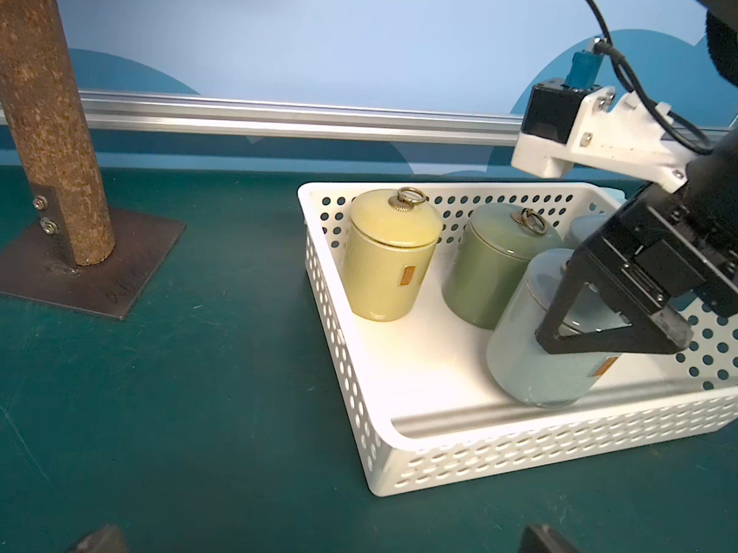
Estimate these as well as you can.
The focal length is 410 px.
If the gripper moved right, as seen from its wrist camera, would that carry it toward the yellow canister at 386,260? Return JSON.
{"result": "yes"}
If the gripper needs to retreat from the yellow canister at 386,260, does it go left or right from the camera's viewpoint? Return JSON.
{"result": "left"}
